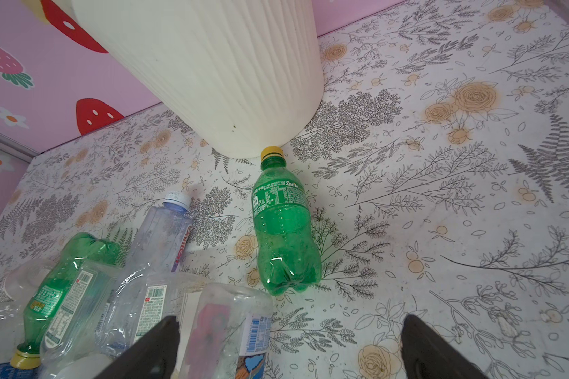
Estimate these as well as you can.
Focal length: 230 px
<question>Suppose the picture is drawn on a screen starting at its top row. Which shows up first, the green bottle at (288, 251) or the yellow cap at (25, 361)?</question>
<answer>The green bottle.</answer>
<question>Which side edge, right or left, could the yellow cap at (25, 361) reach with the shorter sideways trip?</question>
<answer>Left.</answer>
<question>Suppose a bug flipped the camera feed horizontally. Would the yellow cap at (25, 361) then show up to the right or left of the green bottle at (288, 251)?</question>
<answer>Right.</answer>
